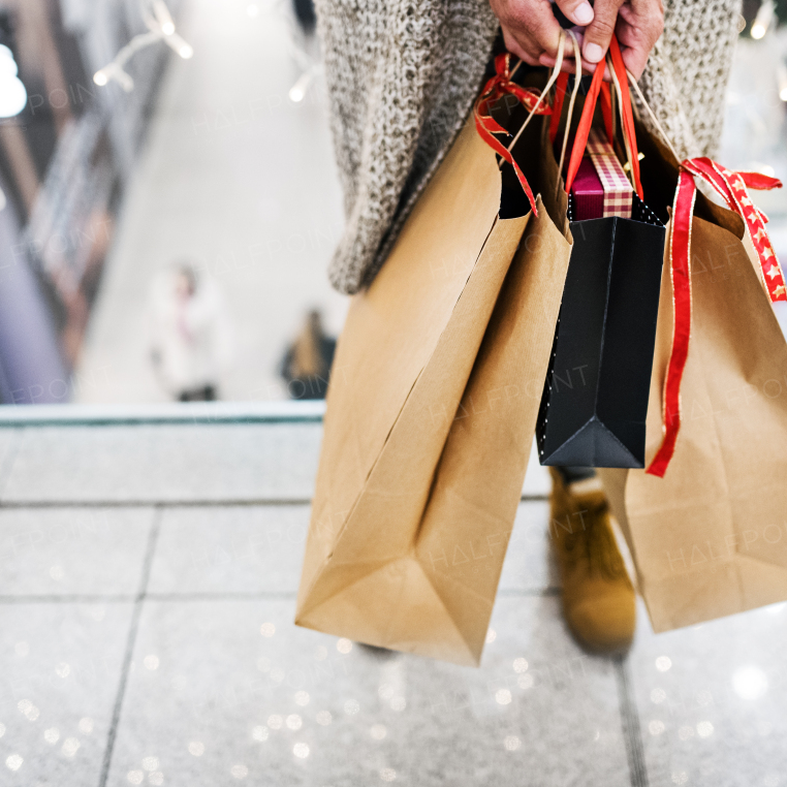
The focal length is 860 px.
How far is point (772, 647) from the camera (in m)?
0.902
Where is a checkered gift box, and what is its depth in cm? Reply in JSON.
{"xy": [610, 178], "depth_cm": 59.3}
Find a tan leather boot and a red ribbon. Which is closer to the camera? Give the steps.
Tan leather boot: at (591, 566), depth ≈ 91.7 cm
Red ribbon: at (683, 274), depth ≈ 56.2 cm
Comparison: 56.2 < 91.7
Answer: red ribbon
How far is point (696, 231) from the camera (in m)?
0.575
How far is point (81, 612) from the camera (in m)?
0.952
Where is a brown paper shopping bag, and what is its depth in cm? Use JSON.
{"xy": [433, 414], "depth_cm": 60.5}
